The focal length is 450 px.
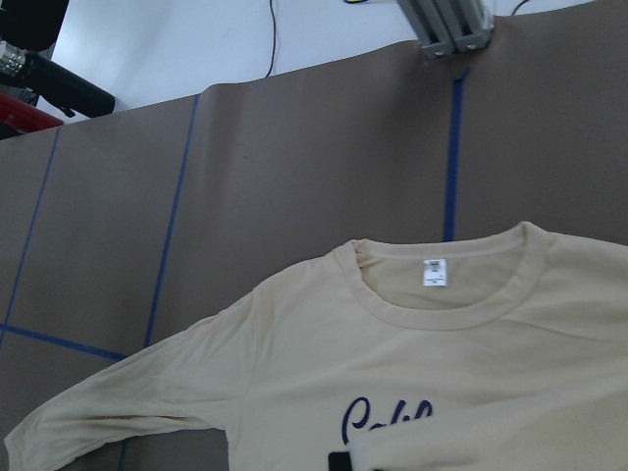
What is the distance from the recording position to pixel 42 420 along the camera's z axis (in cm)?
63.5

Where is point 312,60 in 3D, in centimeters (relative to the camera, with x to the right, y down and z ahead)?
(-0.4, -23.6, 61.6)

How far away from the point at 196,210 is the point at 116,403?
0.897 feet

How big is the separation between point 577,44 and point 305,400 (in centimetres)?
43.0

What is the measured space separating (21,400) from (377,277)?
2.176ft

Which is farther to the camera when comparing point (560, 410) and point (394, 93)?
point (394, 93)

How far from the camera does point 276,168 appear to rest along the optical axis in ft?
1.90

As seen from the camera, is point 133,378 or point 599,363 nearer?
point 599,363

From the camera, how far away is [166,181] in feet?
2.29

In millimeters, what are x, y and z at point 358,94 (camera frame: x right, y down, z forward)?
(51, -165, 538)

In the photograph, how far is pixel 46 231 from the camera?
33.25 inches

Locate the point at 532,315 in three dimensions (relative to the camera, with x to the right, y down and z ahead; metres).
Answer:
(0.180, 0.067, 0.375)

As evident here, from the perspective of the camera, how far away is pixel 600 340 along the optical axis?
344 millimetres

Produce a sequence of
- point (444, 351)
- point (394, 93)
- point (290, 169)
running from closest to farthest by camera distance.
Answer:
1. point (444, 351)
2. point (394, 93)
3. point (290, 169)

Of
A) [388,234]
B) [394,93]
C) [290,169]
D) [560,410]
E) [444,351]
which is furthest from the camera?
[290,169]

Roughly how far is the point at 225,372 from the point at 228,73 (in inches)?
18.26

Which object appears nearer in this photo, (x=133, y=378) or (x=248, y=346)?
(x=248, y=346)

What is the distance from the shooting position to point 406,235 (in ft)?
1.50

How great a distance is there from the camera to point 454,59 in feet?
1.58

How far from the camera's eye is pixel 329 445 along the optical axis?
1.436 feet

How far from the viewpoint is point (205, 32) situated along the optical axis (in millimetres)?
794

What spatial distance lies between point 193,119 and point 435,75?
1.242 feet

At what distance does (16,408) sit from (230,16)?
74.7cm
